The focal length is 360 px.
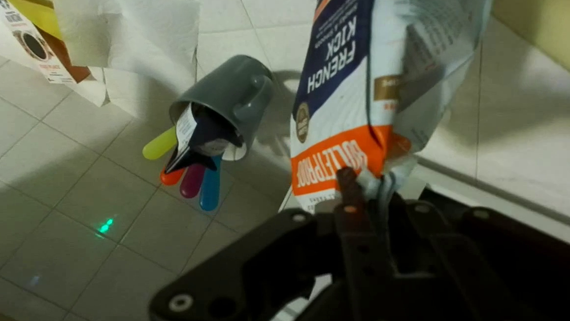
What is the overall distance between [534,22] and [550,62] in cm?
4.1

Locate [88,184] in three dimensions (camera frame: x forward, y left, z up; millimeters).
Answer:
(613, 328, -39)

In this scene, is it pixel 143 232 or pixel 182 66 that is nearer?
pixel 182 66

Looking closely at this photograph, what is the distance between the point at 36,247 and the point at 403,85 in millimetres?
614

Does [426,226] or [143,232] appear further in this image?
[143,232]

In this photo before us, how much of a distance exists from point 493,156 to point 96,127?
62.8 cm

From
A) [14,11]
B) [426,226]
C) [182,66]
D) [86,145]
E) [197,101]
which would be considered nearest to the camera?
[426,226]

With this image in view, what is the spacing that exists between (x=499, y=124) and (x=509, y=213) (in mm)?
121

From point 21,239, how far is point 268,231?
1.943 feet

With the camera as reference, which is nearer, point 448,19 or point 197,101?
point 448,19

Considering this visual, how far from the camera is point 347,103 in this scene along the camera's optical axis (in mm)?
153

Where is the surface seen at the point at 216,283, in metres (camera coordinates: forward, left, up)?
(0.091, 0.017, -0.031)

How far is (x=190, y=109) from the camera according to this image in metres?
0.36

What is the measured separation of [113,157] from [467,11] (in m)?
0.64

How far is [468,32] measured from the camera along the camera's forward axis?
13.0cm

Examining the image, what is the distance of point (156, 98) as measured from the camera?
59.9cm

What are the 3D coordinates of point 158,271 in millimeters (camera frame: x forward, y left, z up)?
(600, 206, -182)

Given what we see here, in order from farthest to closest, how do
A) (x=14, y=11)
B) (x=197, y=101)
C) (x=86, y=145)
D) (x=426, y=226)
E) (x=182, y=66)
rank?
1. (x=86, y=145)
2. (x=14, y=11)
3. (x=182, y=66)
4. (x=197, y=101)
5. (x=426, y=226)

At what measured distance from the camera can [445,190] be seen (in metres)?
0.40

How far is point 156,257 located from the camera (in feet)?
1.99

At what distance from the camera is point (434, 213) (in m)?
0.12

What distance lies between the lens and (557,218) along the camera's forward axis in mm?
419

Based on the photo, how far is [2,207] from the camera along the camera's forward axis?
0.56 meters
